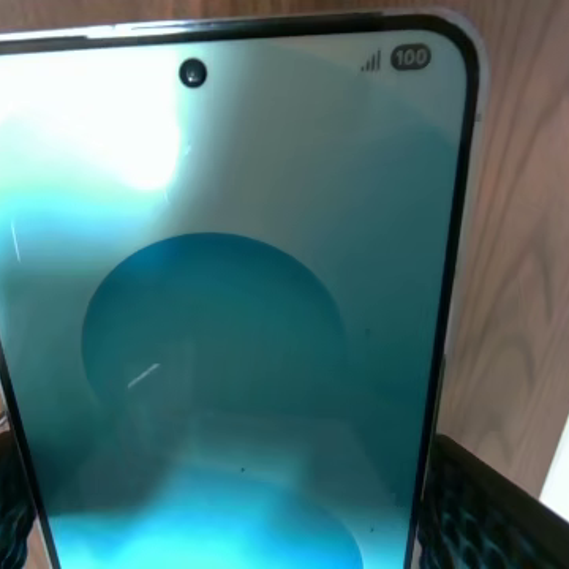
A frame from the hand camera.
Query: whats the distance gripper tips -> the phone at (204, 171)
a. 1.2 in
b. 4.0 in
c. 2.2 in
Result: c. 2.2 in
